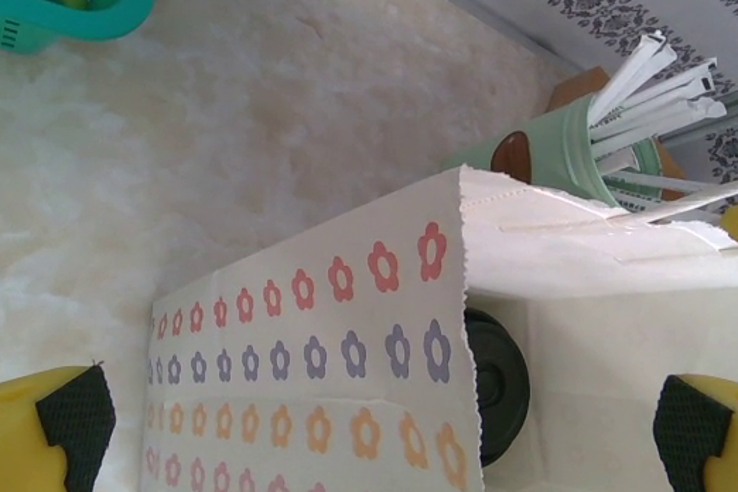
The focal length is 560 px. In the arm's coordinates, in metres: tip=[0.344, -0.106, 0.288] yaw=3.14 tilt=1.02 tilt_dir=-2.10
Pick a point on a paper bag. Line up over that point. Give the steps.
Paper bag: at (347, 403)
Going straight down, the gripper lands at: (56, 403)
Error right in the image: about 0.034 m
Error up in the image: about 0.000 m
Image right, in the arm's axes = (cos(yaw), sin(yaw)) = (cos(3.14), sin(3.14)) = (-1.000, 0.002)
Image up, in the arm's axes = (-sin(yaw), cos(yaw)) = (-0.002, -1.000)
Move = error right * image right + error up * image up = 0.034 * (-1.000, 0.002) + 0.000 * (-0.002, -1.000) = (-0.034, 0.000) m
New position = tip + move = (0.344, -0.106) + (-0.034, 0.000) = (0.310, -0.106) m
Distance to move = sqrt((-0.034)^2 + 0.000^2) = 0.034 m
Lined up before the move (within 0.02 m)? 0.034 >= 0.02, so no
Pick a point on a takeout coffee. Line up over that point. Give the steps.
Takeout coffee: at (498, 386)
Going straight down, the gripper lands at: (56, 403)
Error right in the image: about 0.200 m
Error up in the image: about 0.012 m
Image right, in the arm's axes = (cos(yaw), sin(yaw)) = (cos(3.14), sin(3.14)) = (-1.000, 0.002)
Image up, in the arm's axes = (-sin(yaw), cos(yaw)) = (-0.002, -1.000)
Move = error right * image right + error up * image up = 0.200 * (-1.000, 0.002) + 0.012 * (-0.002, -1.000) = (-0.200, -0.012) m
New position = tip + move = (0.344, -0.106) + (-0.200, -0.012) = (0.144, -0.118) m
Distance to move = sqrt((-0.200)^2 + (-0.012)^2) = 0.200 m
Lined up before the move (within 0.02 m)? 0.200 >= 0.02, so no
